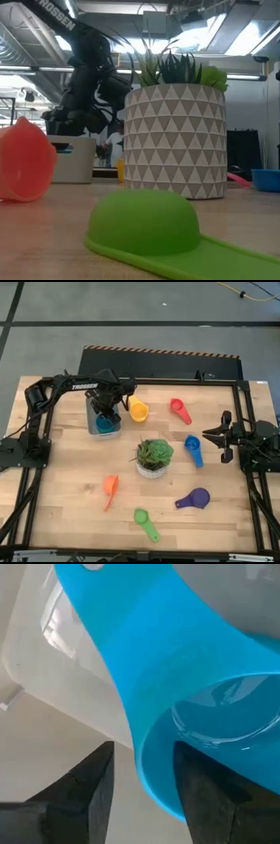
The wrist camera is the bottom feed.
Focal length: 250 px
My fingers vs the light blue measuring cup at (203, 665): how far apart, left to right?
right 0.6 in
